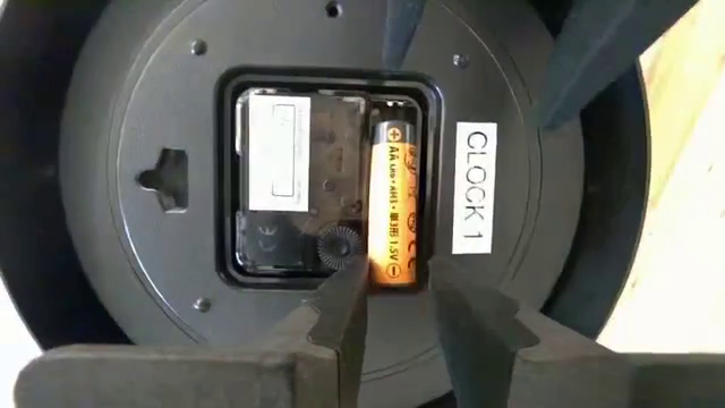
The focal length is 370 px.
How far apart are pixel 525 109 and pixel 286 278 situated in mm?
91

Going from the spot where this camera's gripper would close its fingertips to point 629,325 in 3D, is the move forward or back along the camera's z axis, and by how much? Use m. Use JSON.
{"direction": "forward", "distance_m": 0.054}

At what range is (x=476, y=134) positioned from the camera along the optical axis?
0.365ft

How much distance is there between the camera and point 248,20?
0.344 feet

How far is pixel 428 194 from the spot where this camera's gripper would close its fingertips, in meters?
0.025

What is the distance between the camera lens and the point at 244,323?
11.5 centimetres

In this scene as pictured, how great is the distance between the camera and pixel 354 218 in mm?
113

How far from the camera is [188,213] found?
0.361 ft

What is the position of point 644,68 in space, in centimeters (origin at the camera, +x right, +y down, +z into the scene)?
(11.4, -5.7, 14.8)

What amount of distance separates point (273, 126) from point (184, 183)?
3.2 centimetres

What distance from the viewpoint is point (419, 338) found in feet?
0.393

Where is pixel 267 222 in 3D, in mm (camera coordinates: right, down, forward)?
(-30, 5, 111)

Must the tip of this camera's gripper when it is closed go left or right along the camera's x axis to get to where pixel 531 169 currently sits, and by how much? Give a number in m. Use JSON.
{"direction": "right", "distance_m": 0.043}

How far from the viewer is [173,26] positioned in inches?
4.15

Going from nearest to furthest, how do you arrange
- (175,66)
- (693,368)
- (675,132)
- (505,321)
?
(693,368) < (505,321) < (175,66) < (675,132)

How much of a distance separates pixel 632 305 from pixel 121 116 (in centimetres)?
21.2

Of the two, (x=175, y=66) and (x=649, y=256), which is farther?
(x=649, y=256)

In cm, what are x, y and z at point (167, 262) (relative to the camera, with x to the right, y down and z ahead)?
(-6.0, 1.7, 11.1)

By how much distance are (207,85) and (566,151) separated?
11.5 cm

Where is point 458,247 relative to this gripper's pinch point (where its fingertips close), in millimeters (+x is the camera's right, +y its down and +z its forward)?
(19, -6, 6)

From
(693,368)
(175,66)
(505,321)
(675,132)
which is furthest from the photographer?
(675,132)

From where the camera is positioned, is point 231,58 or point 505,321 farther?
point 231,58

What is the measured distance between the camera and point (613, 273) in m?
0.119

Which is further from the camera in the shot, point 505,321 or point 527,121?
point 527,121

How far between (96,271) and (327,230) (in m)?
0.078

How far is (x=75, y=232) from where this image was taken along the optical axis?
117mm

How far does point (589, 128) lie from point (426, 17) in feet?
0.226
